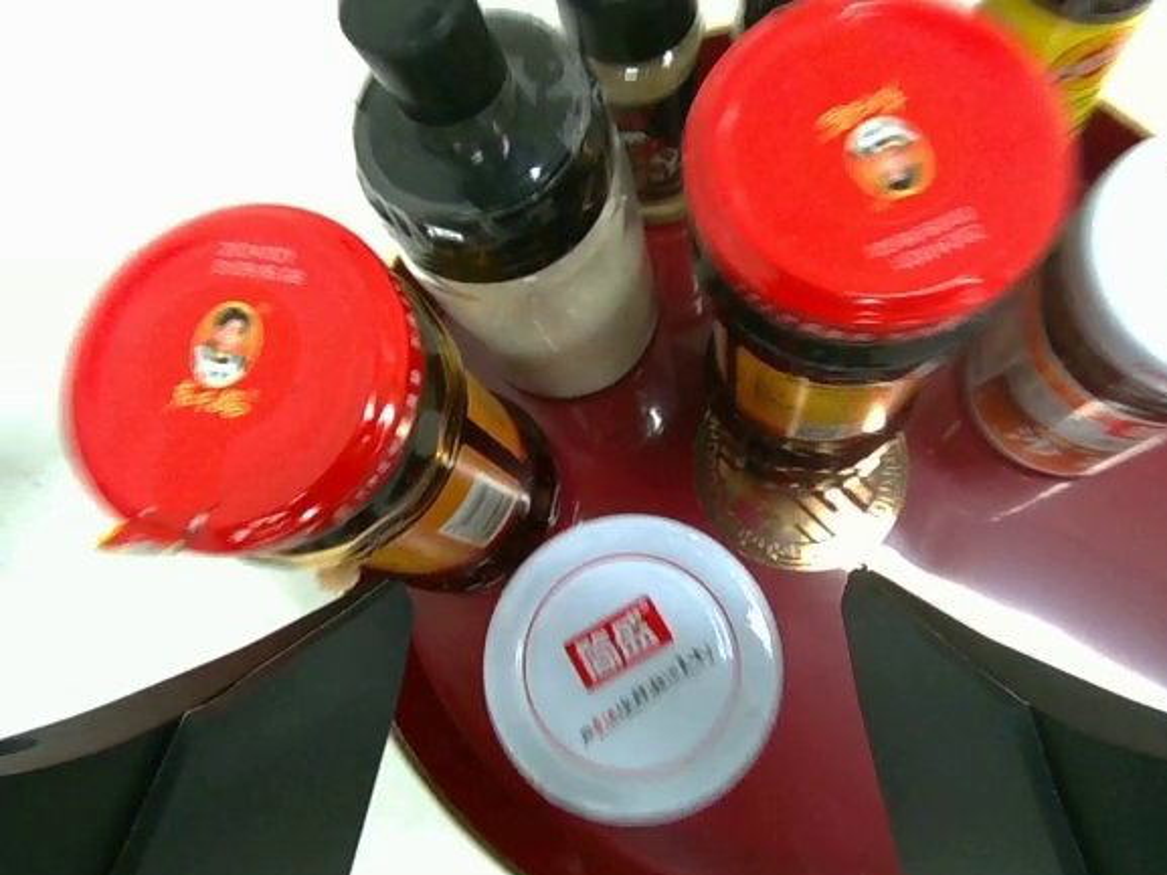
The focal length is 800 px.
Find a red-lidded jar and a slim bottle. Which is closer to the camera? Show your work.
Red-lidded jar: pixel (276, 405), depth ~ 13.6 cm
Slim bottle: pixel (492, 162), depth ~ 16.6 cm
Depths: 13.6 < 16.6
Closer: red-lidded jar
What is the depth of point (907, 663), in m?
0.113
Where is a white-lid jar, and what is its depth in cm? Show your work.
Location: (632, 641)
Edges: (633, 516), (633, 823)
Size in the image = 823 - 516 = 307 px
True size ~ 6.1 cm
Distance = focal length * true size / size in the image = 800 * 6.1 / 307 = 15.9 cm
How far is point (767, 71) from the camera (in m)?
0.140
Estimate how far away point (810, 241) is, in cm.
13.3
